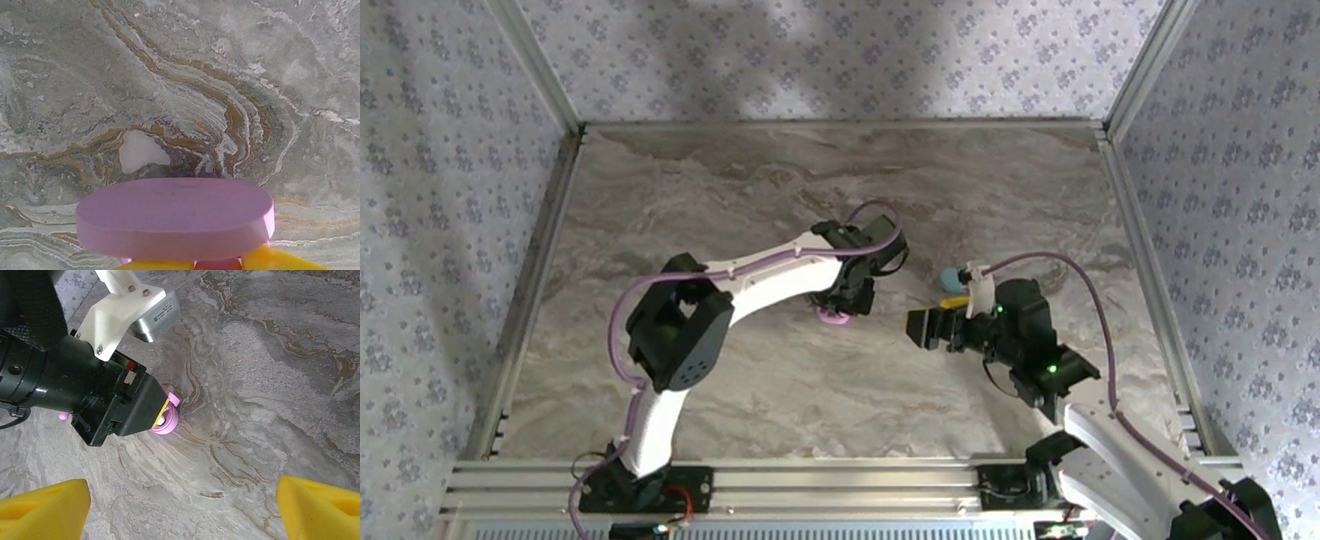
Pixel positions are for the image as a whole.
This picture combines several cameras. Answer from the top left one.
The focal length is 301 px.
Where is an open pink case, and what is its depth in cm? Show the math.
Location: (173, 217)
Edge pixels: (76, 219), (274, 219)
Span in the image = 274 − 76 = 198 px
Physical span ≈ 5.4 cm
Depth = focal length × physical span ÷ span in the image = 301 × 5.4 ÷ 198 = 8.2 cm
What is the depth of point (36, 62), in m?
0.12
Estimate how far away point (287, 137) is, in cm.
11.7
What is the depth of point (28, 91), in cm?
12.5
